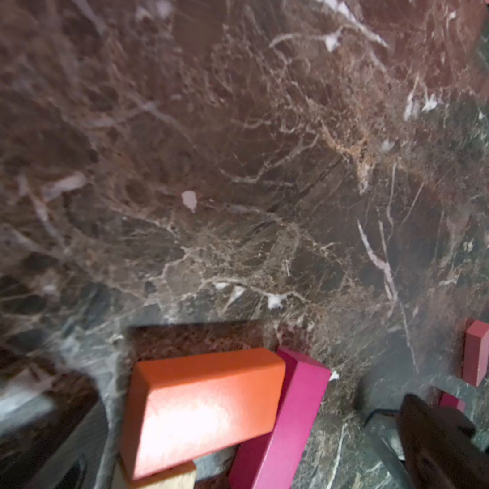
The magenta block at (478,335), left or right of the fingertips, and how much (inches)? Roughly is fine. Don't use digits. Nine inches right
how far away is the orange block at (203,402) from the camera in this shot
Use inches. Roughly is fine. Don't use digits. Four inches
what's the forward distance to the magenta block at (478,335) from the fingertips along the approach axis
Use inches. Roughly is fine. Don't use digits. Seven inches
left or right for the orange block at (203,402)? Left
